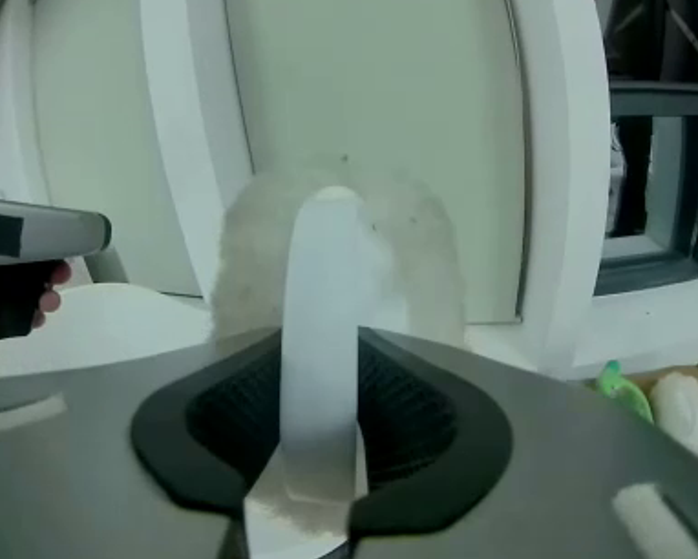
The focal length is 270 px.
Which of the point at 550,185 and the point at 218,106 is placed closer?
the point at 550,185

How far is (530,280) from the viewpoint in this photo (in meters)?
0.70

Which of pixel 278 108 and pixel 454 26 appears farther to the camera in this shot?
pixel 278 108

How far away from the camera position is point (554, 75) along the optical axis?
36.3 cm

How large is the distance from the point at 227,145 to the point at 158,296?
2.091ft

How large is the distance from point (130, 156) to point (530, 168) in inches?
55.92

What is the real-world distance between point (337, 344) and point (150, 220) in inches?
49.97

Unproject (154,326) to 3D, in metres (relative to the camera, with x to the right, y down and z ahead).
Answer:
(-0.710, 0.208, 0.919)

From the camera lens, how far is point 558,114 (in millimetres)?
400

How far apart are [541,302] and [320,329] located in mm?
741

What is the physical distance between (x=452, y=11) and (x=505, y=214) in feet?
1.74

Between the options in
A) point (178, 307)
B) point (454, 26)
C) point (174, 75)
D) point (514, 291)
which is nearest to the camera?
point (454, 26)

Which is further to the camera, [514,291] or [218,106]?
[514,291]

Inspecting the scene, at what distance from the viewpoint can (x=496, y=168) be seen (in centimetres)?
61.0

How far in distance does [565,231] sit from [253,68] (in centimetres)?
90.1

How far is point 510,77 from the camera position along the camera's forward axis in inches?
19.08

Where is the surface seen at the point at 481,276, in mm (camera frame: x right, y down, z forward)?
(380, 4, 773)

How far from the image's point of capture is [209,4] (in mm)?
474

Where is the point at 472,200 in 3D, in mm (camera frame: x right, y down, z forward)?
(324, -193, 667)

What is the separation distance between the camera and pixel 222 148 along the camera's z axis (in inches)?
25.99

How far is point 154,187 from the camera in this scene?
91.1 cm

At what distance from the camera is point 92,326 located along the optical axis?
0.90m

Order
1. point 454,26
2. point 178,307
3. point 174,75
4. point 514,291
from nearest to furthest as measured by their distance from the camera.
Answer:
point 454,26 < point 174,75 < point 514,291 < point 178,307
